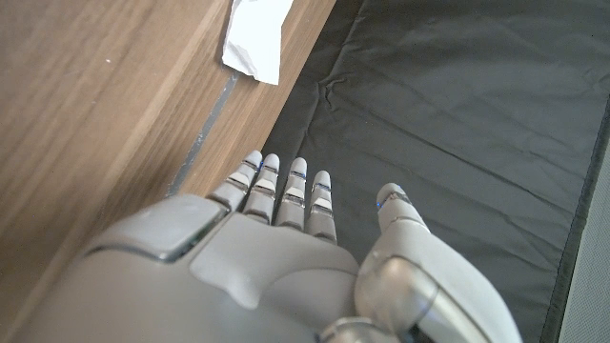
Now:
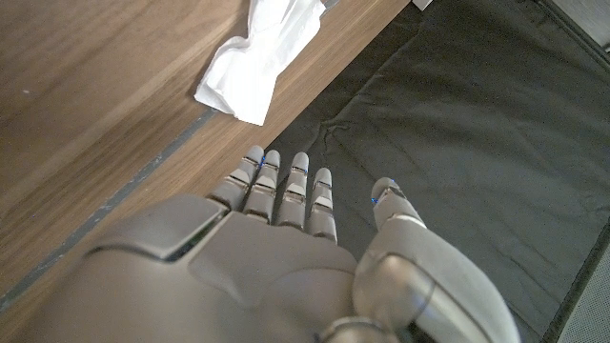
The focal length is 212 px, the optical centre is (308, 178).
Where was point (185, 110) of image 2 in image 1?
[214, 80]
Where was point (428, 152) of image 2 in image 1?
[427, 78]
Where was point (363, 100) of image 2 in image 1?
[352, 48]
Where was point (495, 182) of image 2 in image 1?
[497, 85]
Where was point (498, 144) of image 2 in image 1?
[492, 47]
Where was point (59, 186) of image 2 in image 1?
[138, 169]
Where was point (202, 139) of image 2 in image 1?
[228, 114]
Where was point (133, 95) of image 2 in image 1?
[178, 63]
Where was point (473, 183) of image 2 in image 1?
[477, 93]
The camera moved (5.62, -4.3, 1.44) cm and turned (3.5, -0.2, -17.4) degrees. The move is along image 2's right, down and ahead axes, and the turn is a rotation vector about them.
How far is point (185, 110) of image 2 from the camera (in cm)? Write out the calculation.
Match in image 1: (214, 80)
Lens distortion: small, but non-square pixels can throw off triangulation
Estimated depth: about 20.9 cm
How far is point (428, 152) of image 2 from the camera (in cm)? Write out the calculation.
Match in image 1: (427, 78)
Lens distortion: small, but non-square pixels can throw off triangulation
Estimated depth: about 55.5 cm
